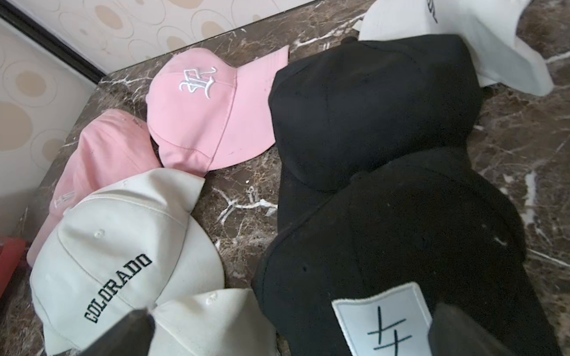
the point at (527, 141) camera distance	225 mm
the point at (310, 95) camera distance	237 mm
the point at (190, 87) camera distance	363 mm
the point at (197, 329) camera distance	205 mm
